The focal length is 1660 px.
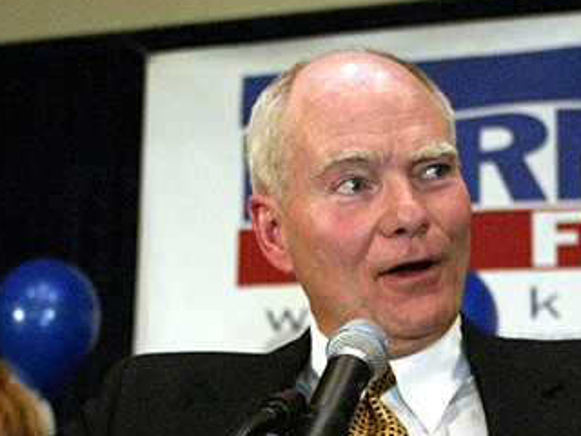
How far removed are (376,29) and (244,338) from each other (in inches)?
42.9

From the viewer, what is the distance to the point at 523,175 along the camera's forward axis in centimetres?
505

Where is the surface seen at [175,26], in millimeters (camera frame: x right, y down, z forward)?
(-398, -662, 5773)

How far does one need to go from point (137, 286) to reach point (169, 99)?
64 centimetres

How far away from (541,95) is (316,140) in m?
3.25

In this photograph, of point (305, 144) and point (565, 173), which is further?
point (565, 173)

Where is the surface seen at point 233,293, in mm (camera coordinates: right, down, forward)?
(-182, 240, 5271)

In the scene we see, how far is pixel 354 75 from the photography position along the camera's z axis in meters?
1.97

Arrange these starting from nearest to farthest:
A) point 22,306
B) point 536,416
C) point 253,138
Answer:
point 536,416 → point 253,138 → point 22,306

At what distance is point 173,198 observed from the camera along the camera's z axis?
5.46 m

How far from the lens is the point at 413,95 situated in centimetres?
194

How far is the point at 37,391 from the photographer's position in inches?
187

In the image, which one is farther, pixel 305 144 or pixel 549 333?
pixel 549 333

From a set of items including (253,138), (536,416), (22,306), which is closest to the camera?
(536,416)

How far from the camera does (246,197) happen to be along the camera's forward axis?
17.4ft

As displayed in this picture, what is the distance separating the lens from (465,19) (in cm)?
533

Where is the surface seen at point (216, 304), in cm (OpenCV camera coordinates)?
(-23, 28, 529)

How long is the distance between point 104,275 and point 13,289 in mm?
781

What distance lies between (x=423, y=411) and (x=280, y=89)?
18.4 inches

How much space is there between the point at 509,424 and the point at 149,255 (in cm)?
382

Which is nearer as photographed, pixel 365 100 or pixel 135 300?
pixel 365 100

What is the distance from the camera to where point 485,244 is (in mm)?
4997

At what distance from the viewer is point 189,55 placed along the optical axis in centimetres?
556
